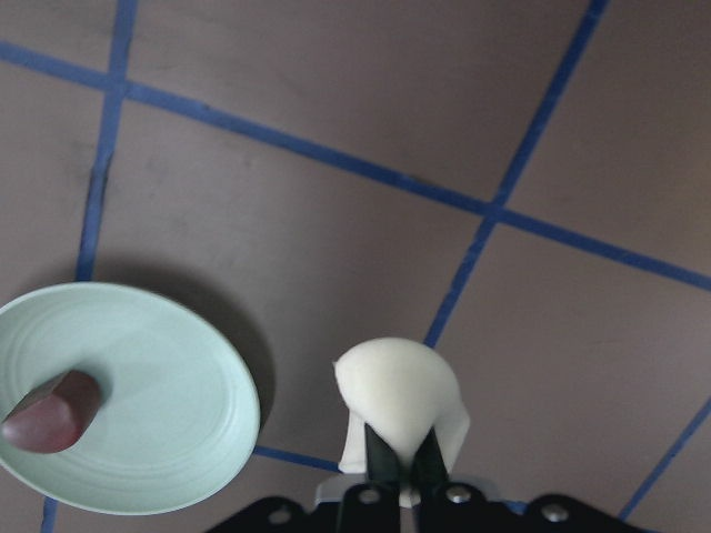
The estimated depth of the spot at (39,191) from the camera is 12.2 inches.
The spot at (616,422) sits 16.1 inches from the camera.
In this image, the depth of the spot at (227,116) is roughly 11.7 inches.
